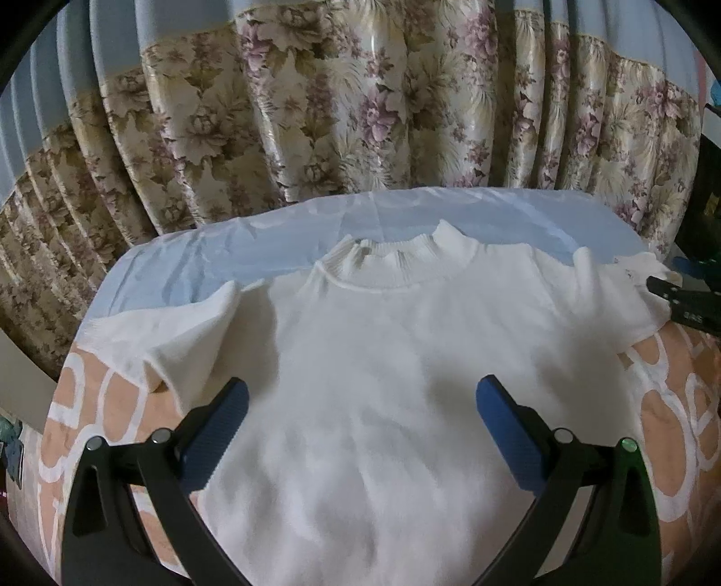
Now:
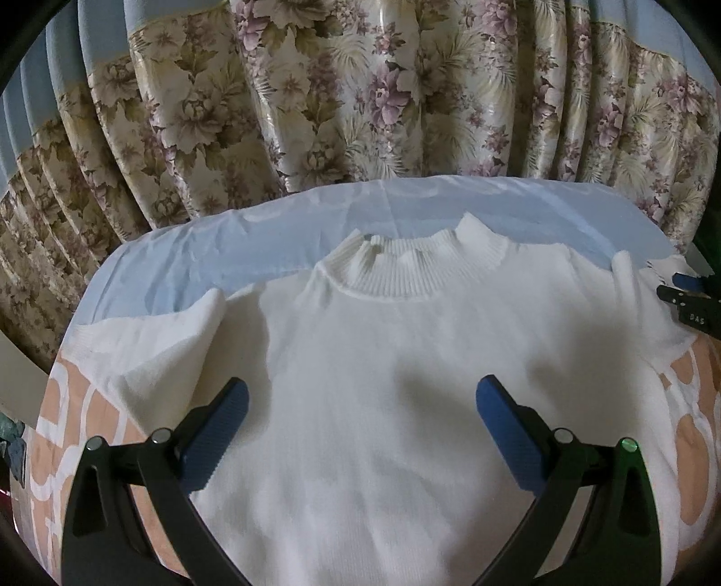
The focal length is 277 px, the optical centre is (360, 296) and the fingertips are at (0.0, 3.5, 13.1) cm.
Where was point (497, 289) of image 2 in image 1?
[467, 282]
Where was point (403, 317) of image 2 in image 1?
[387, 304]
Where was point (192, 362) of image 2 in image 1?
[212, 341]
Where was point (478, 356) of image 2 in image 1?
[451, 337]
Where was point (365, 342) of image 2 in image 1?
[356, 325]
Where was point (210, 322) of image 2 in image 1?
[228, 308]
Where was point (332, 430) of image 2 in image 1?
[330, 396]
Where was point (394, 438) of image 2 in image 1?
[385, 409]
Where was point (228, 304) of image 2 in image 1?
[243, 294]
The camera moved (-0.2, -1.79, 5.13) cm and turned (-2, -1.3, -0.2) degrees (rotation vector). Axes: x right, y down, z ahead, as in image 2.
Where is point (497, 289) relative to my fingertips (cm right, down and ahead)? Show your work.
In image 1: (467, 282)
Lens distortion: too large to triangulate
Depth ≈ 22.1 cm
Right of the camera ≈ 11.9 cm
Down from the camera ≈ -0.6 cm
From the fingertips = (right, down, depth) − fingertips = (11.9, -0.6, 22.1) − (0.0, 3.5, 13.1) = (11.9, -4.1, 9.0) cm
If I closed now, would that point be between the fingertips? no
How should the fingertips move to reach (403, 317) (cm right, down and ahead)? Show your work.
In image 1: (387, 304)
Lens distortion: small
Corrected for the turn = (387, 304) rotated by (2, 1.3, 0.2) degrees = (393, 294)
Shift in y = 294 − 317 = -23 px
Pixels from centre = 294 − 296 = -2 px
Depth = (focal length × move down − pixels from centre × move ahead) ÷ shift = (277 × (-1.79) − (-2) × 5.13) ÷ (-23) = (-495.83 − (-10.26)) ÷ (-23) = -485.57 ÷ (-23) = 21.1 cm
Right of the camera = (x − centre x) × depth ÷ focal length = (403 − 360) × 21.1 ÷ 277 = 3.3 cm
Down from the camera = (y − centre y) × depth ÷ focal length = (317 − 296) × 21.1 ÷ 277 = 1.6 cm
From the fingertips = (right, down, depth) − fingertips = (3.3, 1.6, 21.1) − (0.0, 3.5, 13.1) = (3.3, -1.9, 8.0) cm
If I closed now, would that point be between the fingertips? no
